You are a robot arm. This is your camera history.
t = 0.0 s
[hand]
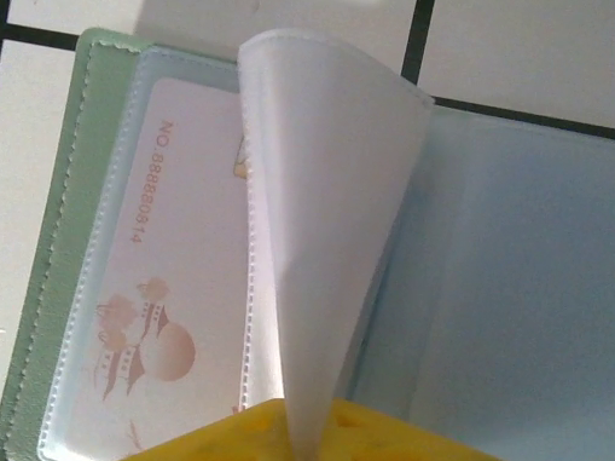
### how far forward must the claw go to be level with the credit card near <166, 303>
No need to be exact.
Around 2 centimeters to go.

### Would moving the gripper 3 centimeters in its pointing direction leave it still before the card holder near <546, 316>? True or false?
False

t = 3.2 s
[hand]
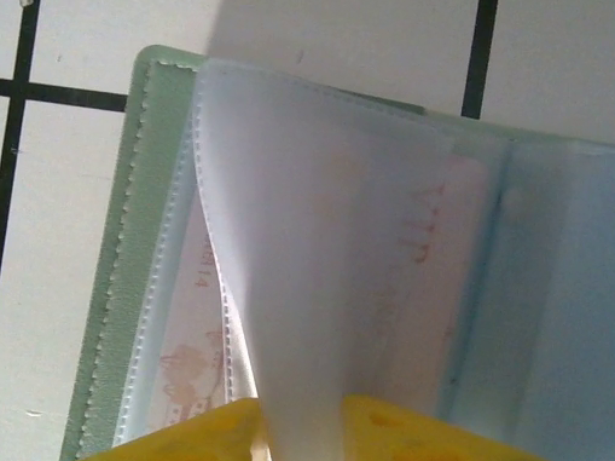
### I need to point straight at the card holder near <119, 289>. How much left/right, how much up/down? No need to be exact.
Translate 4 centimeters to the left and 2 centimeters up.

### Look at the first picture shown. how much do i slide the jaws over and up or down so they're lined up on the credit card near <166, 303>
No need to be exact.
The offset is 3 centimeters to the left and 1 centimeter up.

